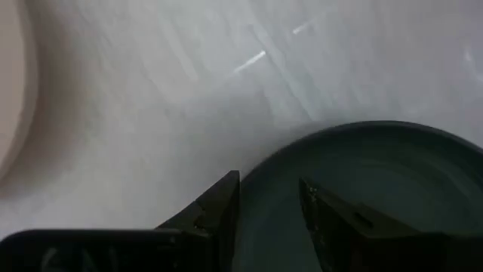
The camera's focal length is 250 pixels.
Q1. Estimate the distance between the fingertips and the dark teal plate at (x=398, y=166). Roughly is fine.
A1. 9 centimeters

